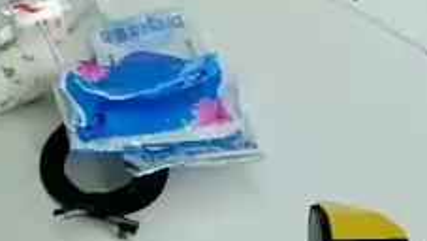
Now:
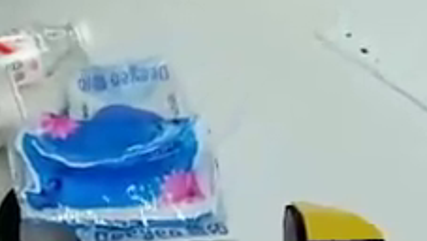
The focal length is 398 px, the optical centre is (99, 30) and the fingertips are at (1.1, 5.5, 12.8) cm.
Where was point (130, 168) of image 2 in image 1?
[164, 98]
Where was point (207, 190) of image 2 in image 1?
[233, 113]
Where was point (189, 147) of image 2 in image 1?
[213, 76]
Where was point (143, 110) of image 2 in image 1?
[164, 54]
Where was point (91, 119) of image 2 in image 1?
[118, 64]
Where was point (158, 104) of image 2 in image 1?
[177, 48]
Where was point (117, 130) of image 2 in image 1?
[146, 70]
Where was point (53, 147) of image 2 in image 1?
[94, 84]
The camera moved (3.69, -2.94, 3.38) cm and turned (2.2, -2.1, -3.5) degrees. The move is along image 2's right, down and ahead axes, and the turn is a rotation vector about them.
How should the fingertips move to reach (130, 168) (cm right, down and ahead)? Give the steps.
Match in image 1: (164, 98)
Lens distortion: too large to triangulate
Estimated depth ≈ 26.4 cm
Right of the camera ≈ 2.2 cm
Down from the camera ≈ 9.6 cm
From the fingertips = (right, down, depth) − fingertips = (2.2, 9.6, 26.4) − (1.1, 5.5, 12.8) = (1.1, 4.1, 13.6) cm
Is that point where the fingertips would close? no
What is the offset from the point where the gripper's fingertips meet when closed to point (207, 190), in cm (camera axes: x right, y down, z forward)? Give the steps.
Match in image 1: (233, 113)
Lens distortion: too large to triangulate
Estimated depth ≈ 25.5 cm
Right of the camera ≈ 7.5 cm
Down from the camera ≈ 11.2 cm
From the fingertips = (right, down, depth) − fingertips = (7.5, 11.2, 25.5) − (1.1, 5.5, 12.8) = (6.4, 5.7, 12.7) cm
Is that point where the fingertips would close? no
